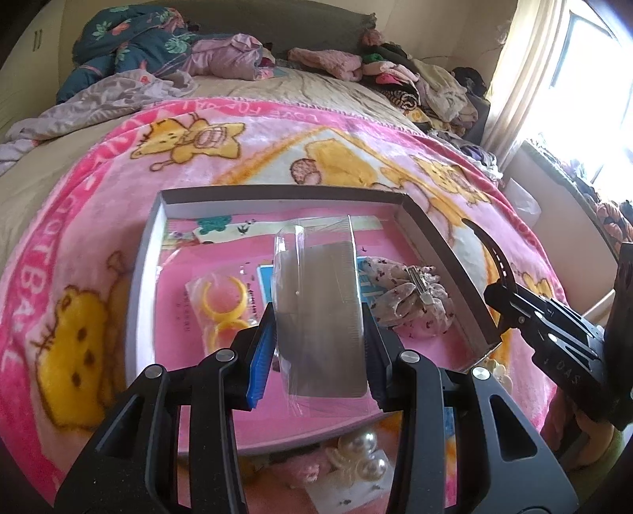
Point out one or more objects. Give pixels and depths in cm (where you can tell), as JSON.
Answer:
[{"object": "clear packet", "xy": [316, 285]}, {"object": "tray", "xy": [150, 253], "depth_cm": 17.4}]

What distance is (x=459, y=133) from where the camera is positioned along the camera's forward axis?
1432 mm

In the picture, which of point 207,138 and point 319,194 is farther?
point 207,138

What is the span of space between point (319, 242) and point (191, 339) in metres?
0.128

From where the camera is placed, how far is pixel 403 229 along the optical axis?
0.314 metres

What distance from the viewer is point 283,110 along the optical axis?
54.4cm

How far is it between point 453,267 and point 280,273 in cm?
22.1

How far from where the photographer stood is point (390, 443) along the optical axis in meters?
0.141

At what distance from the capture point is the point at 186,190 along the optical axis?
0.215 metres

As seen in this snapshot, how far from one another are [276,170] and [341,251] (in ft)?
0.881

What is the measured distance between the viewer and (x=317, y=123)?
51.9 cm

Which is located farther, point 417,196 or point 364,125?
point 364,125

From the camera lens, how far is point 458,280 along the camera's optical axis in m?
0.238

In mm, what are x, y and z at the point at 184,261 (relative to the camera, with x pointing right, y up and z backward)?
(-121, -9, -201)

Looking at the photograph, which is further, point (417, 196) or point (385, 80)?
point (385, 80)

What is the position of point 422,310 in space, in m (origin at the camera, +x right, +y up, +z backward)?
(0.095, -0.052, -0.198)

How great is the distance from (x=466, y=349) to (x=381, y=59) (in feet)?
5.800

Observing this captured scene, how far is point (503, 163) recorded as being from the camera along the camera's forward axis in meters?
1.271
